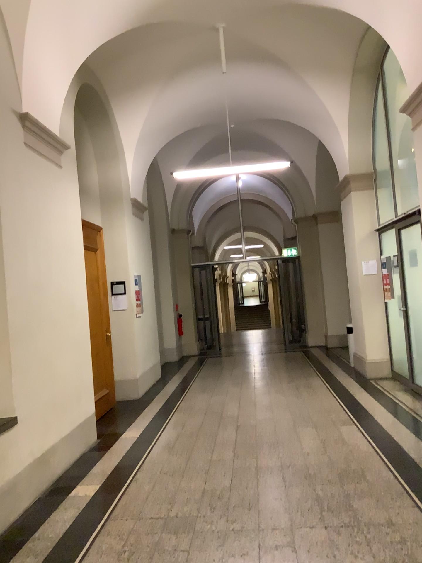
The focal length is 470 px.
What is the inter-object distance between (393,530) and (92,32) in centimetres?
495

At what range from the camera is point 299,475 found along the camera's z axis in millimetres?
3598

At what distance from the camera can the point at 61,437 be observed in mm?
4098

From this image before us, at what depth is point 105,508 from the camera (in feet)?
10.8

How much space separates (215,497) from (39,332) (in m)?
1.86

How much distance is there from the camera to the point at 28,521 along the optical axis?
10.5ft

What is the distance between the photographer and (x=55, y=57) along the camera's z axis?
4301mm

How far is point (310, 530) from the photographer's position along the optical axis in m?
2.78

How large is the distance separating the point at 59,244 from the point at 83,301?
78 cm

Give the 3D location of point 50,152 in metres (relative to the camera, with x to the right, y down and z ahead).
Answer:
(-1.47, -1.14, 4.34)

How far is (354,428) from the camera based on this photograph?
4586 millimetres

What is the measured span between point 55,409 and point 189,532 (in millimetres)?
1694

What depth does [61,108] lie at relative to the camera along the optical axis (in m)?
4.50

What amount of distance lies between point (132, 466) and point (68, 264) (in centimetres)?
195

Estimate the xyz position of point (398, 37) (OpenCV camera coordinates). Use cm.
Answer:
(165, -209, 413)

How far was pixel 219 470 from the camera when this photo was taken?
12.5 ft

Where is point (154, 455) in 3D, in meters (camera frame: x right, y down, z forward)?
(-0.51, 1.63, 4.27)
